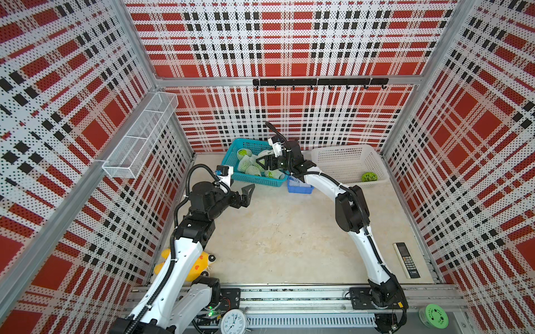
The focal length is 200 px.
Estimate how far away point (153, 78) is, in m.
0.880
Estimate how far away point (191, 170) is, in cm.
54.3
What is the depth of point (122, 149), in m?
0.693
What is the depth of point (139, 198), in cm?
82.6
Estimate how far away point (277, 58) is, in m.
0.854
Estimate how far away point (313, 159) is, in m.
1.079
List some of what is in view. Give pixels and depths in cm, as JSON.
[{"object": "green custard apple", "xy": [367, 176], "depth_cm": 103.1}, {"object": "black hook rail", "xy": [259, 82], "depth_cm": 89.6}]
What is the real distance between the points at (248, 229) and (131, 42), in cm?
87.7
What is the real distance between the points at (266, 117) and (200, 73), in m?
0.367
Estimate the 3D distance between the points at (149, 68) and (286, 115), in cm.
64.0
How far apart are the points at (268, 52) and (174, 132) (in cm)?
64.1
